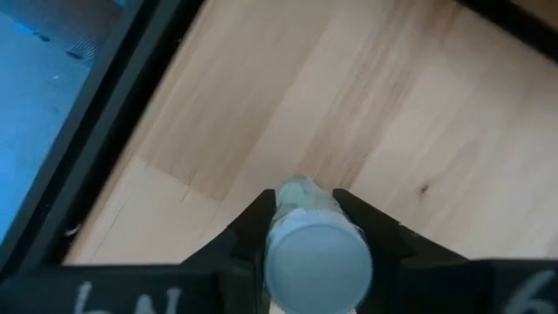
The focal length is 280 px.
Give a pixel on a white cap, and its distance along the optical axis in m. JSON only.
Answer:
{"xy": [317, 254], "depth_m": 0.065}

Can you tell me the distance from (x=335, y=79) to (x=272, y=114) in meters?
0.03

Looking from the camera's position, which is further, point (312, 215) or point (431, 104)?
point (431, 104)

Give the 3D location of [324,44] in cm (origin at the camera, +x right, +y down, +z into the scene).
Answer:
(2.0, -4.7, 12.2)

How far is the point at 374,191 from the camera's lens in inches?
5.03

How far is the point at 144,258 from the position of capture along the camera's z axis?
0.13 meters

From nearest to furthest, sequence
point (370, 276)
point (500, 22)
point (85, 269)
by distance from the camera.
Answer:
point (85, 269), point (370, 276), point (500, 22)

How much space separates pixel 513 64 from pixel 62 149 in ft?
0.66

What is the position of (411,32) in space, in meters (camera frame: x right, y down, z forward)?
(0.058, -0.052, 0.121)

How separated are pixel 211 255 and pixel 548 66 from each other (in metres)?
0.16

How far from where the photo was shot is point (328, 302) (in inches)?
2.60

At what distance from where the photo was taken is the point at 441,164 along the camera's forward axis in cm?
12.6

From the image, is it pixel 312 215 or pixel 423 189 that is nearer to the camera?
pixel 312 215

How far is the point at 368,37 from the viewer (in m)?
0.12

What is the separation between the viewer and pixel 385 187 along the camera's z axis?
128 millimetres

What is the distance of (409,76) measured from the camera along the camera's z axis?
0.402 feet

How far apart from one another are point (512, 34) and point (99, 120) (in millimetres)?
183

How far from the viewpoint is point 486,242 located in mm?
129
